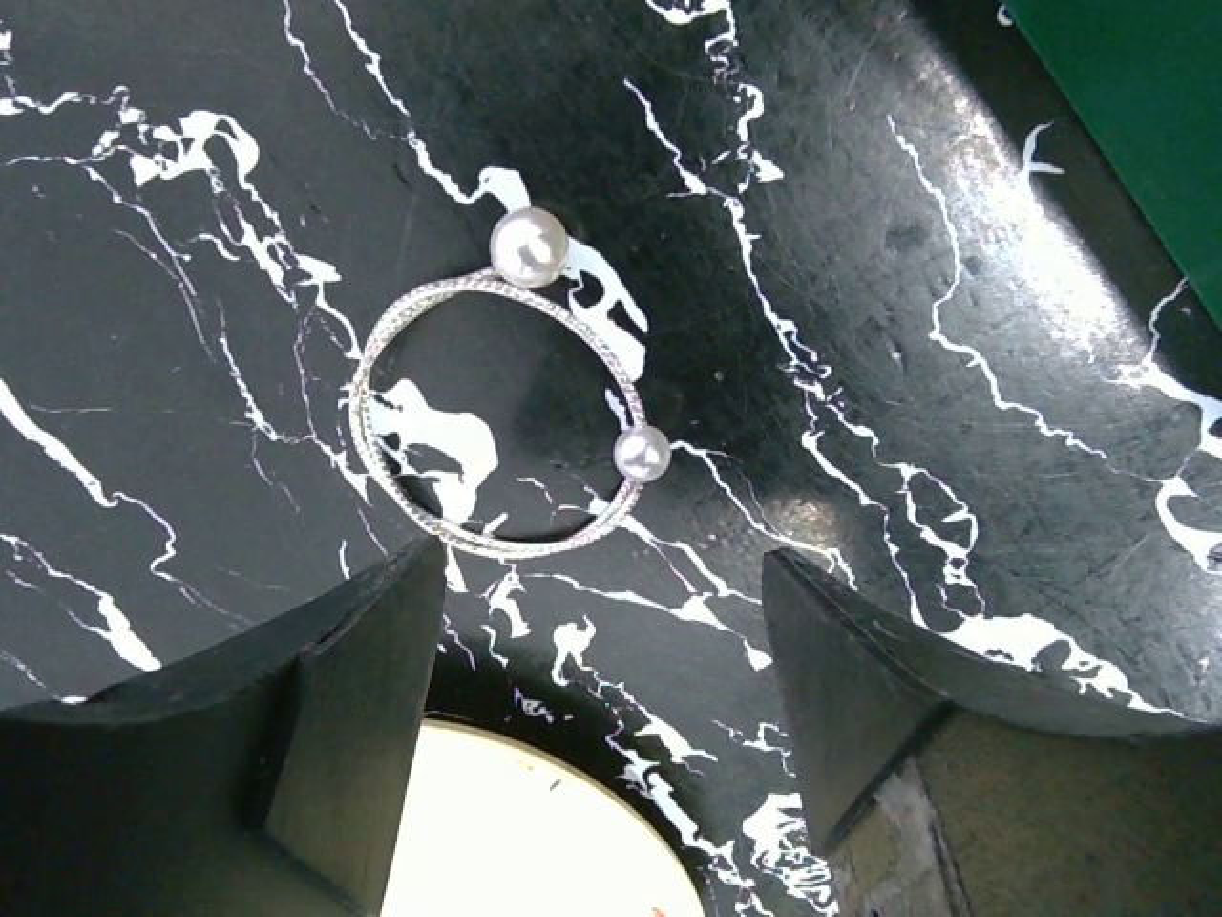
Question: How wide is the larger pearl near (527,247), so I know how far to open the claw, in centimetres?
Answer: 1.5 centimetres or so.

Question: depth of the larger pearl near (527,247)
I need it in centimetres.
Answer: That's 14.2 centimetres.

